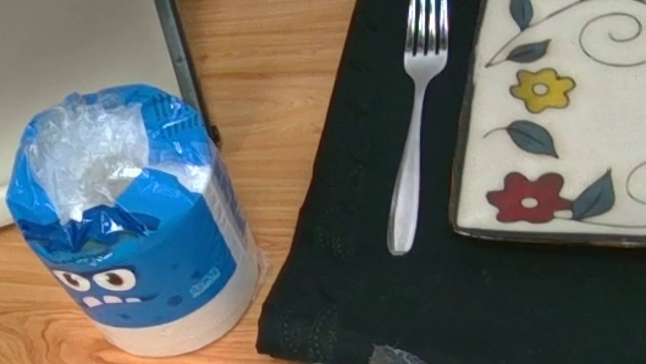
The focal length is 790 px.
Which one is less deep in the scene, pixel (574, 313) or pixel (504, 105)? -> pixel (574, 313)
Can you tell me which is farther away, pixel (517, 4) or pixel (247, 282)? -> pixel (517, 4)
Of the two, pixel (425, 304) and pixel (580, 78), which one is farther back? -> pixel (580, 78)
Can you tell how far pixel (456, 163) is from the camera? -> 0.460 m
